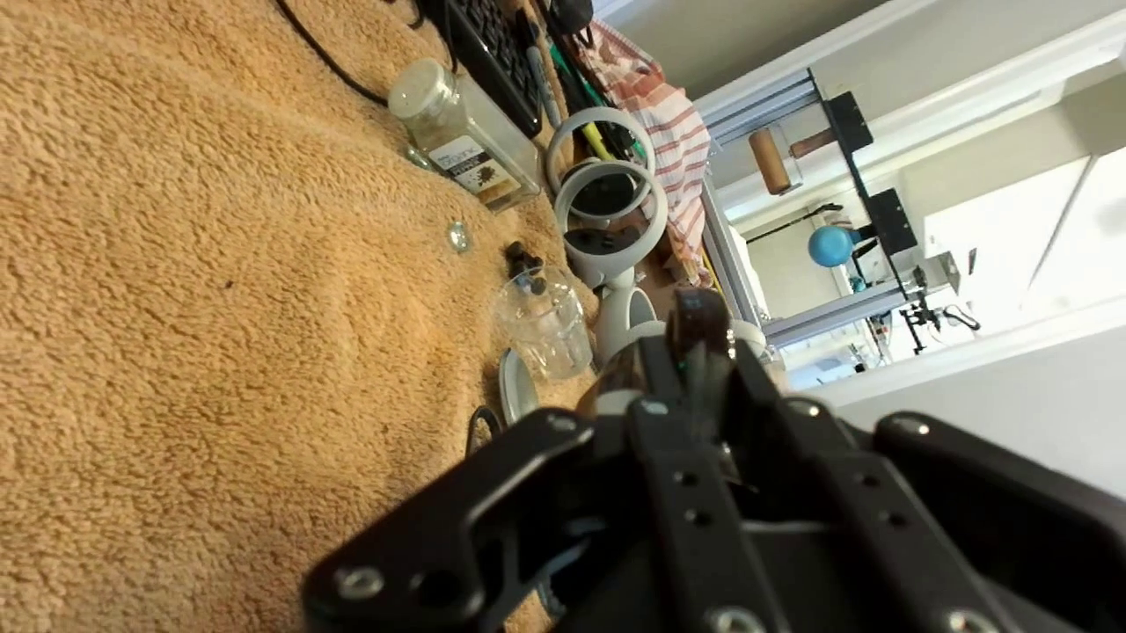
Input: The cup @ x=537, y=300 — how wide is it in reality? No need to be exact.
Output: About 5cm across.
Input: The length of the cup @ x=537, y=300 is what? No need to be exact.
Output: Estimated 7cm.
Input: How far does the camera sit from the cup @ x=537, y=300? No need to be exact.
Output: 40cm from the camera.
